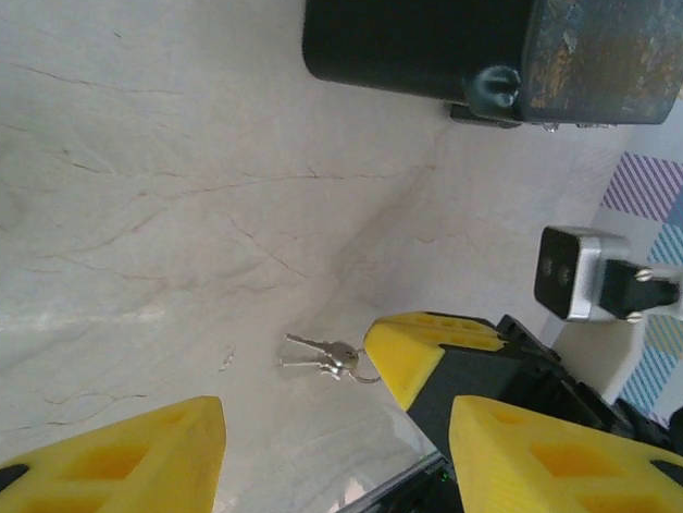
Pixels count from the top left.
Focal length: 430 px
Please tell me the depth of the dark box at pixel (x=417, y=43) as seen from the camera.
12.5 centimetres
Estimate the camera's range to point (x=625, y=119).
20.0 centimetres
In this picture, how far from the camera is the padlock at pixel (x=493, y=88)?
11.4 centimetres
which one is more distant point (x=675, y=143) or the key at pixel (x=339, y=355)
point (x=675, y=143)
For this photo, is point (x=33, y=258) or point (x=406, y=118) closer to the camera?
point (x=33, y=258)
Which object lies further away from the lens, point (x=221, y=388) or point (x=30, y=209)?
point (x=221, y=388)
